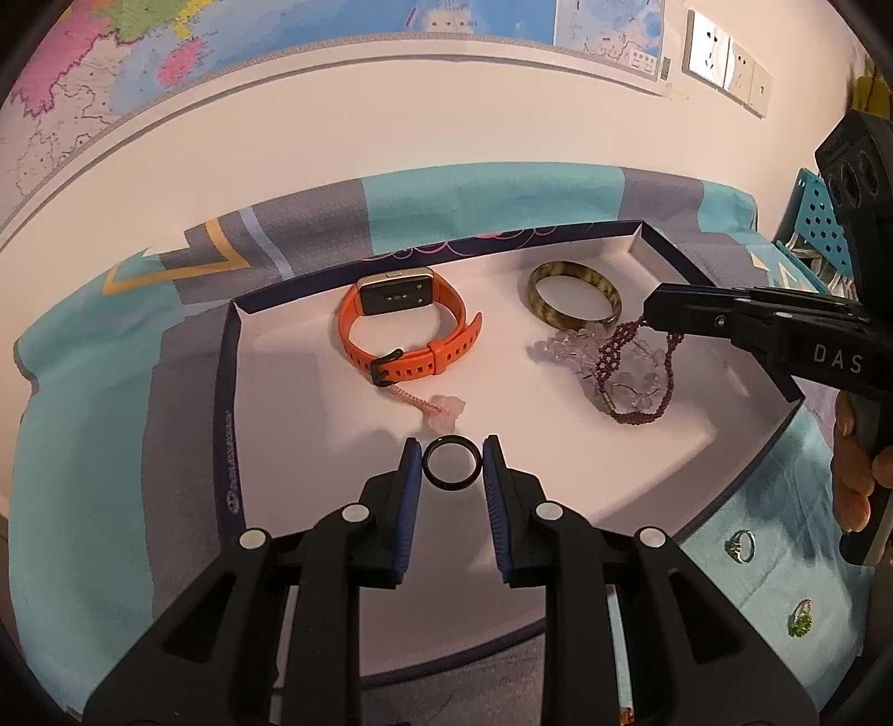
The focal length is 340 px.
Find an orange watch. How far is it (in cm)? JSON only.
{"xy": [407, 288], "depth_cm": 18.3}
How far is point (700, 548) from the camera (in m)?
0.110
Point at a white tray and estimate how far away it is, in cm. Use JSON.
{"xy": [314, 429], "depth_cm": 14.6}
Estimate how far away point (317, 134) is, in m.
0.191
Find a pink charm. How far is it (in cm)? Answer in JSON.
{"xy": [441, 422], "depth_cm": 15.0}
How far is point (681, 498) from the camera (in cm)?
12.7
